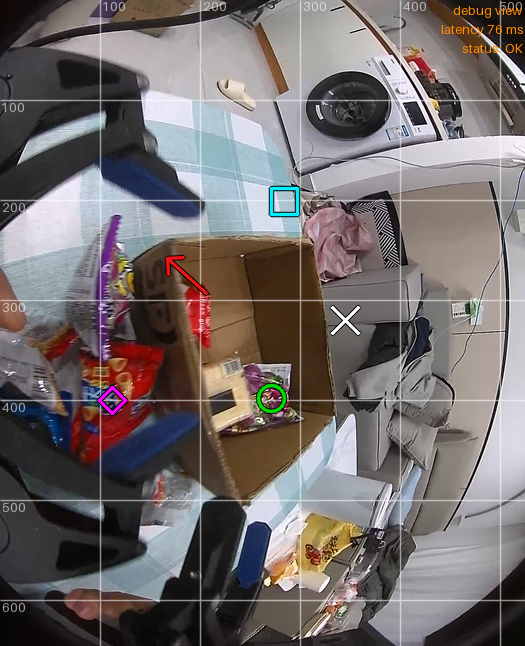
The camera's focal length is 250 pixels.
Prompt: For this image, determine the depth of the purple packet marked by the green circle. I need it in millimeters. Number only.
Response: 302

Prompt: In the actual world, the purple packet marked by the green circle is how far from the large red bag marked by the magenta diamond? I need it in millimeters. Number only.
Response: 194

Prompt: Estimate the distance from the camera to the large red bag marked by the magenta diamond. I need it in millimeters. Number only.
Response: 159

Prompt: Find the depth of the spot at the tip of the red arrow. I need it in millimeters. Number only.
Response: 159

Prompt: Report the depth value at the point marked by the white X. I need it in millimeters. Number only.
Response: 1398

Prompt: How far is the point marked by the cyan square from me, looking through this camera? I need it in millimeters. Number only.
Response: 474

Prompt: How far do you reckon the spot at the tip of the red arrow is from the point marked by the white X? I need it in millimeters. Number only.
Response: 1338

